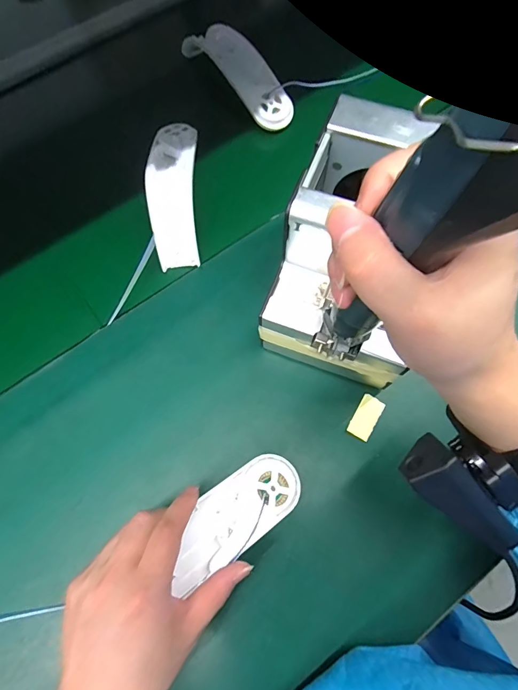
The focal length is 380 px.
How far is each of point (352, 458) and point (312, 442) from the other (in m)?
0.038

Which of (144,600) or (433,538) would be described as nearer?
(144,600)

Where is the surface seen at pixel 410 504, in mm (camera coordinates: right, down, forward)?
(133, 140, 332)

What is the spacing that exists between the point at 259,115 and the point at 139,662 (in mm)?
543

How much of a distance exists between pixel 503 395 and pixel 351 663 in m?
0.221

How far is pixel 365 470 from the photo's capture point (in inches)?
13.58

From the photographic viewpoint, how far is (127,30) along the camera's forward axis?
23.69 inches

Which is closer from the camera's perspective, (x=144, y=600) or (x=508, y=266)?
(x=508, y=266)

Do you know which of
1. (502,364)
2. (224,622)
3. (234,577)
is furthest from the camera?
(224,622)

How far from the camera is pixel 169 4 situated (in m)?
0.605

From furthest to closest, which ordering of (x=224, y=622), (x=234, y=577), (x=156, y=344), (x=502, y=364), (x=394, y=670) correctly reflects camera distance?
1. (x=156, y=344)
2. (x=224, y=622)
3. (x=234, y=577)
4. (x=394, y=670)
5. (x=502, y=364)

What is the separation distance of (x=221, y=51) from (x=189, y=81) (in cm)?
31.1

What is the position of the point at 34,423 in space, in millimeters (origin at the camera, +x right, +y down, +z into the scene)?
(-216, 76, 366)

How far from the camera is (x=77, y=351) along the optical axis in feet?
1.251

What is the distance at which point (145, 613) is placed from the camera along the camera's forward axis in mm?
236

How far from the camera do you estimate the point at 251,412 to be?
37.2 cm

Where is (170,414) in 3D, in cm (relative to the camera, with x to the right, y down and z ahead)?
(-8.7, 6.9, 37.5)

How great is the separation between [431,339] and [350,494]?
0.741 ft

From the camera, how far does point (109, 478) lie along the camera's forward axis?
1.171 ft

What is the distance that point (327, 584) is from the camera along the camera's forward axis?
0.316 m

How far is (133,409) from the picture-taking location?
1.231 ft

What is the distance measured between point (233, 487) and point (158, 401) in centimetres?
11.9

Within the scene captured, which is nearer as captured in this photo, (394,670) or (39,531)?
(394,670)
